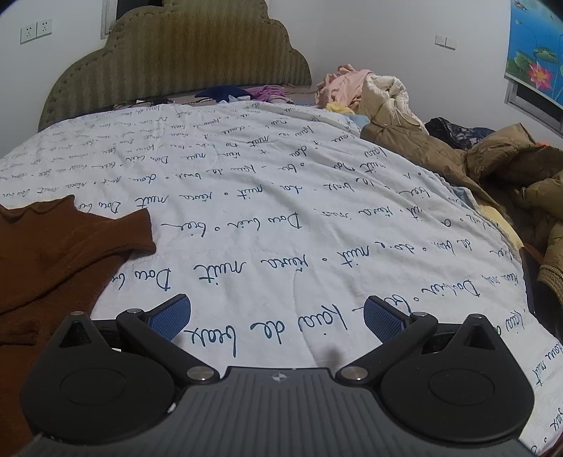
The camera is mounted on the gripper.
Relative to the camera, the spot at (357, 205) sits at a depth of 11.2 inches.
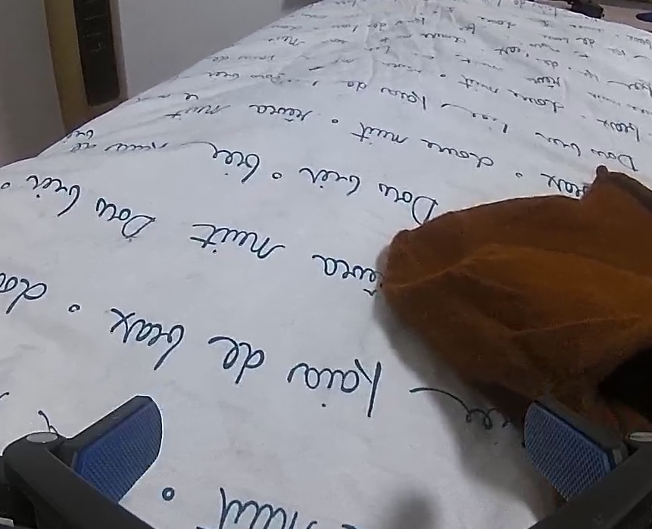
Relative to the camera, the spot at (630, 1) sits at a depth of 52.7 inches.
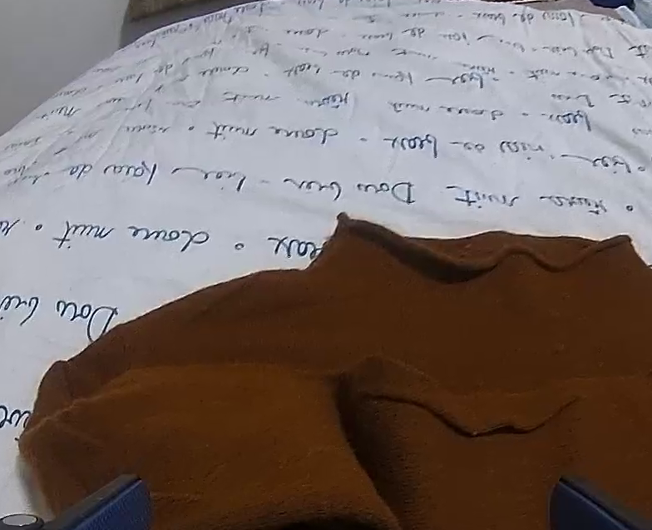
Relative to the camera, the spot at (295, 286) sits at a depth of 12.1 inches.
